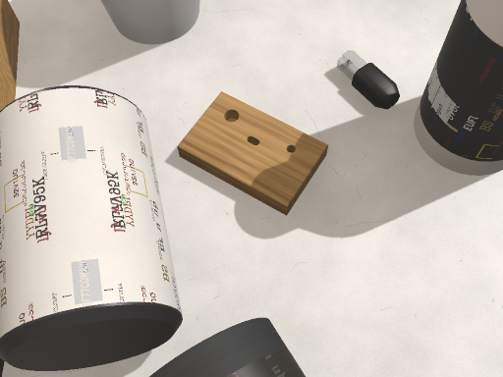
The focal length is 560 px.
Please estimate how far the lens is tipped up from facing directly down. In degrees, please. Approximately 28 degrees
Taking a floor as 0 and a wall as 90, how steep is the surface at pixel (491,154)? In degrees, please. Approximately 90 degrees
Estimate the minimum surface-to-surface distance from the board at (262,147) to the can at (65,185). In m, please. Approximately 0.018 metres
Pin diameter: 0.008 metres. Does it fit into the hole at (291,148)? No
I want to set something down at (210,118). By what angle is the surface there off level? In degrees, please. Approximately 0 degrees
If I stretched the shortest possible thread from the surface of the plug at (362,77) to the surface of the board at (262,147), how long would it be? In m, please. Approximately 0.042 metres
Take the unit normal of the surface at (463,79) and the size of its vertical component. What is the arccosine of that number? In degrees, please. Approximately 90 degrees
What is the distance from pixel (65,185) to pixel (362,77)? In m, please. Approximately 0.179 metres
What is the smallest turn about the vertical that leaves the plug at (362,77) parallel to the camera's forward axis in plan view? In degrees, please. Approximately 36 degrees
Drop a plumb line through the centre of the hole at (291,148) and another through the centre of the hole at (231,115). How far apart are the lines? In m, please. Approximately 0.039 metres
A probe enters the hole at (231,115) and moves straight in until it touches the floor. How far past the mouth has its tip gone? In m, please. Approximately 0.008 metres
